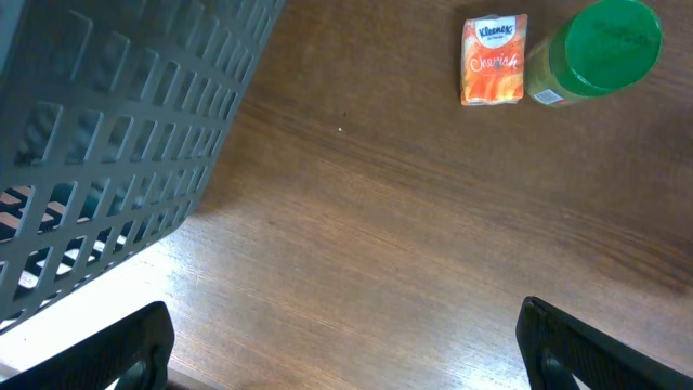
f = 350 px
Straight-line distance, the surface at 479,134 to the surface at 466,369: ten inches.
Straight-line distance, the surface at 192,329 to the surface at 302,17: fourteen inches.
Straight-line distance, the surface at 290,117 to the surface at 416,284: nine inches.
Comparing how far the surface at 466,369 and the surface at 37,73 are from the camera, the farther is the surface at 466,369.
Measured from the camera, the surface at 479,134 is fourteen inches away.
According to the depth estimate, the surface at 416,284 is fourteen inches from the camera.
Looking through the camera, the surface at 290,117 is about fourteen inches away.
